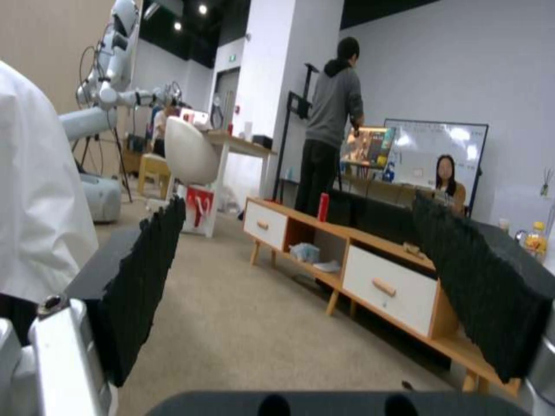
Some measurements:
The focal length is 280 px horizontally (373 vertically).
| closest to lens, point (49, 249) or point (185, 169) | point (49, 249) |
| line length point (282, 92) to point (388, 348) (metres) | 3.18 |
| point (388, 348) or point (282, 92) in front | point (388, 348) |
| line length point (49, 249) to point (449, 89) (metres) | 4.78 |
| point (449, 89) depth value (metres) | 4.04 |
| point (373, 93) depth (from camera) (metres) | 4.97 |
